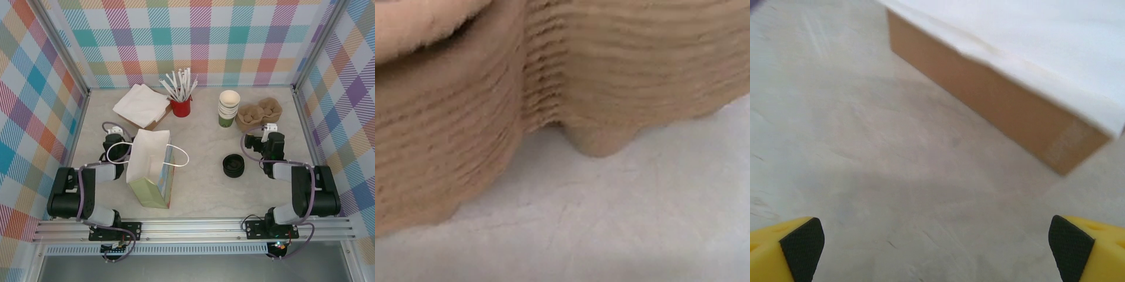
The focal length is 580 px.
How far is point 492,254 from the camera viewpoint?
0.185m

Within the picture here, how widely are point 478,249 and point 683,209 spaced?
71mm

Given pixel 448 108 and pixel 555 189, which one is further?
pixel 555 189

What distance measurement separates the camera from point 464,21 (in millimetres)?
107

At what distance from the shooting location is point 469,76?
117 millimetres

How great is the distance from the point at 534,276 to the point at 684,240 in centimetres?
5.1

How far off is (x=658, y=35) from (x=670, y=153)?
0.267 feet

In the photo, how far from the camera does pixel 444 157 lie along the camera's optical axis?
130 millimetres

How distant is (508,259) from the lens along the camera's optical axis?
18.4 cm

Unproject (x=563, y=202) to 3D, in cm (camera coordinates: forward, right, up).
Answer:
(20.0, 0.0, -2.1)

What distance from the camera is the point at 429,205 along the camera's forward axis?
140mm

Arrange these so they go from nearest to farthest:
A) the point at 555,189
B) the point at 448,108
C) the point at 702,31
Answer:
the point at 448,108 < the point at 702,31 < the point at 555,189

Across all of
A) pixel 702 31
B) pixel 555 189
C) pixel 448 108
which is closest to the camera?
pixel 448 108

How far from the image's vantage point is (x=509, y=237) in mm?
190

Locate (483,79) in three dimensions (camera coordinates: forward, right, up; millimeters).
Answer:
(121, -17, 13)

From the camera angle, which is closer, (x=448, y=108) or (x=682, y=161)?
(x=448, y=108)

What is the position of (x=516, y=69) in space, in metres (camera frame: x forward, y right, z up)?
(0.136, -0.011, 0.017)

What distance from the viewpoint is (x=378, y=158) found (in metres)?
0.117

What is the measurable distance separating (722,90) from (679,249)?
0.055m

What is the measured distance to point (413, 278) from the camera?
17.7 cm

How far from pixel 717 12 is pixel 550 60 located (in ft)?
0.130

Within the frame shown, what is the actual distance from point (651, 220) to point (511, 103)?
0.080 meters
